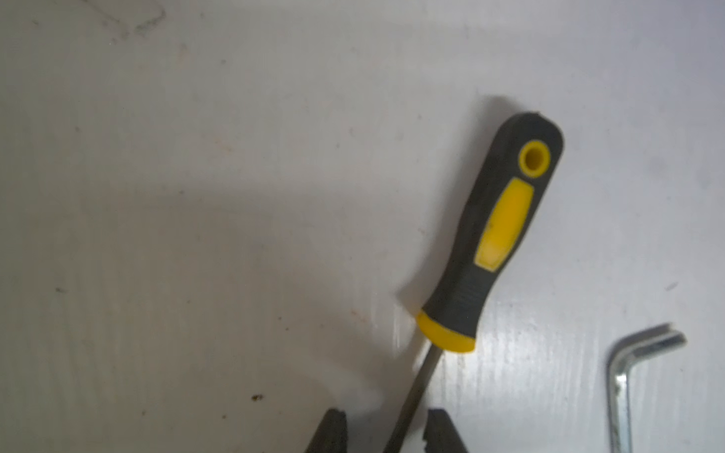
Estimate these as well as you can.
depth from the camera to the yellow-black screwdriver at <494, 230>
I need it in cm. 8.2 cm
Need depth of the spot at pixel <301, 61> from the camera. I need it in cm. 8.7 cm
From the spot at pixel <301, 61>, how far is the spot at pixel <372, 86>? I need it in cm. 1.9 cm
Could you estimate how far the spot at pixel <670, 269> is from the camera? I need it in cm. 10.0 cm
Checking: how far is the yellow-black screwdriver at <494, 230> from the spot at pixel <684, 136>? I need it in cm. 7.2 cm
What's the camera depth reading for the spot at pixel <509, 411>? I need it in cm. 10.1 cm
